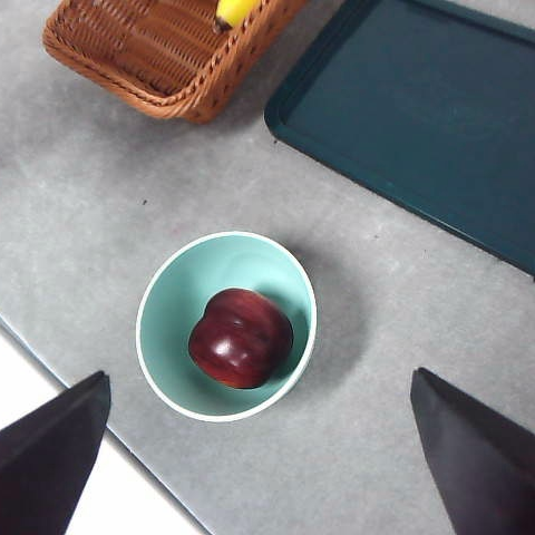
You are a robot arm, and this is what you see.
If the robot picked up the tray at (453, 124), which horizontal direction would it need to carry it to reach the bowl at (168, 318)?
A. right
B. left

B

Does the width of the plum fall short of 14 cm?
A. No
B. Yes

B

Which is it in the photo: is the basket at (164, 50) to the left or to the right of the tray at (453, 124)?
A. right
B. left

B

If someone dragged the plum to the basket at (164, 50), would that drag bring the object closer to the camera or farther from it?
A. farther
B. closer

A

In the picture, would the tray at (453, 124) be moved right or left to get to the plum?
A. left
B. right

A

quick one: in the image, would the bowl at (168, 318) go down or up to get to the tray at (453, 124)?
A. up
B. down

A

